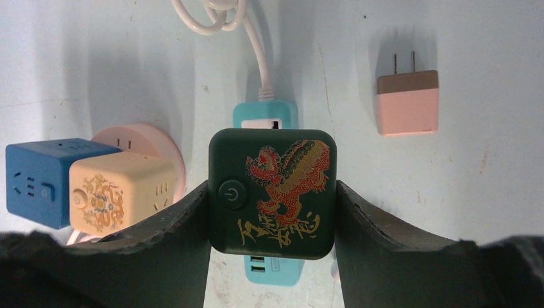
Input: Does the dark green cube stretch wider than 85 millimetres?
A) No
B) Yes
Output: A)
Input: Estimate depth: the dark green cube.
A) 77 millimetres
B) 51 millimetres
C) 116 millimetres
D) 34 millimetres
Output: C)
Input: Depth estimate for the teal power strip at <272, 115>, please.
A) 331 millimetres
B) 218 millimetres
Output: B)
Input: Next, the distance between the dark green cube at <272, 165> and the teal power strip at <272, 115>.
A) 53 millimetres
B) 217 millimetres
C) 26 millimetres
D) 108 millimetres
Output: D)
Input: In this picture, how far from the camera is the pink adapter at <138, 138>?
A) 817 millimetres
B) 253 millimetres
C) 553 millimetres
D) 374 millimetres
Output: B)
